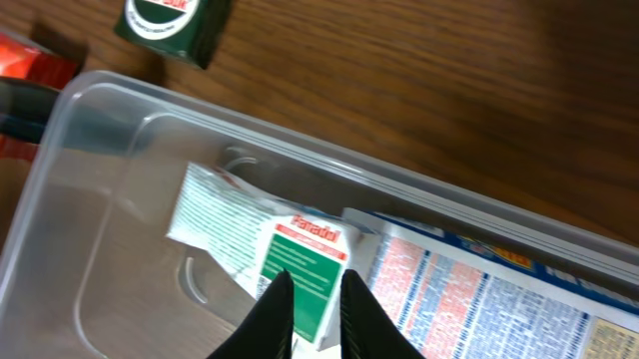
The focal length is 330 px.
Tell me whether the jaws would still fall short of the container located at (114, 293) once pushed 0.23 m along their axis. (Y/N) N
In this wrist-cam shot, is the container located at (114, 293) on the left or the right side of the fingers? Hmm, left.
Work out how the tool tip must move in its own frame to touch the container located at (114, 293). Shift 0.148 m left, 0.103 m down and 0.105 m forward.
